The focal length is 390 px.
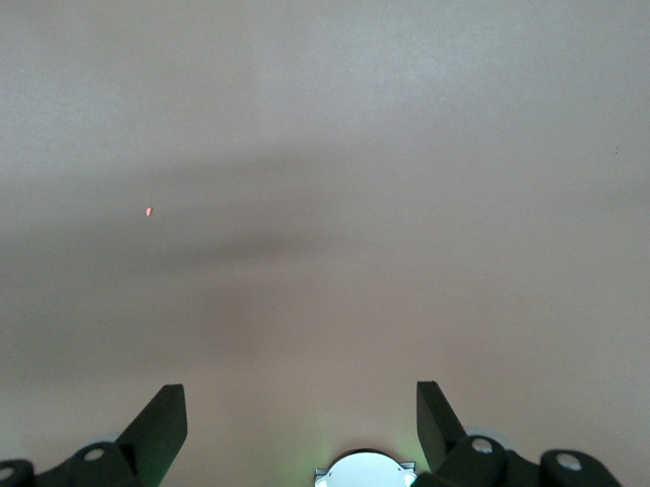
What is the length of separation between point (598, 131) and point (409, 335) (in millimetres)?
391

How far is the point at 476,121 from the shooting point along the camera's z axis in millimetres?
518

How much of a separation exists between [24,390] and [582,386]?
95.5cm

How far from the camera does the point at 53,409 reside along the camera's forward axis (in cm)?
68.9

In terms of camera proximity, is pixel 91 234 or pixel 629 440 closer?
pixel 91 234

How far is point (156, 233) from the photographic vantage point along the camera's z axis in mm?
577

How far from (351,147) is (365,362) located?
347 millimetres

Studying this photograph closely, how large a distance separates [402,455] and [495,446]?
2.302 feet

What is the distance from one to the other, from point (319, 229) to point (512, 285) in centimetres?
30.6

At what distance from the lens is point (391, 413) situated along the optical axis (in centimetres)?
68.2

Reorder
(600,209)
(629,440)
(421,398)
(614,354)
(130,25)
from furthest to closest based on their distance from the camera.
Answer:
(629,440) → (614,354) → (600,209) → (130,25) → (421,398)

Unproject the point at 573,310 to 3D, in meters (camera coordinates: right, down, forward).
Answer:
(0.384, 0.103, 0.610)

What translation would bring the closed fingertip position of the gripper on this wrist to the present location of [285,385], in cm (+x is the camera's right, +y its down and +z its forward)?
(-6.0, 17.8, 50.1)

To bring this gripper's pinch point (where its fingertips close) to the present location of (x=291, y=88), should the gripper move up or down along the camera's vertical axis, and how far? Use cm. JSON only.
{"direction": "up", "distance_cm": 26.3}

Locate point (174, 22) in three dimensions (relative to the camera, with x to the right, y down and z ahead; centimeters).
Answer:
(-19.1, -27.7, 48.5)

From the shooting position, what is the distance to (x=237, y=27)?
0.486 meters

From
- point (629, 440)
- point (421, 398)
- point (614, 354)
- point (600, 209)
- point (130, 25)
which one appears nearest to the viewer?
point (421, 398)

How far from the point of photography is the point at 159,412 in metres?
0.127

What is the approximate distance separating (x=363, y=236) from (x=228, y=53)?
30.3cm

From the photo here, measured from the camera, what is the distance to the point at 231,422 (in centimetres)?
69.3

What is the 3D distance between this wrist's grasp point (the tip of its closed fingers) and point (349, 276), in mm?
434

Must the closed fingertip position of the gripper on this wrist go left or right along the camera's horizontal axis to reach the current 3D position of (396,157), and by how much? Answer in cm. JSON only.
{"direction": "right", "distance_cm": 10.5}

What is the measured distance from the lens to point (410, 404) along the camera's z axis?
2.212ft

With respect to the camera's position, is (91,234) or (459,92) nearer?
(459,92)

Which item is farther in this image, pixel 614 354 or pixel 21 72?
pixel 614 354

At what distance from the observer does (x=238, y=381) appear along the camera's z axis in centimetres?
66.3

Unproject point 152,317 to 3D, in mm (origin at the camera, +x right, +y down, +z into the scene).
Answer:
(-278, 115, 623)
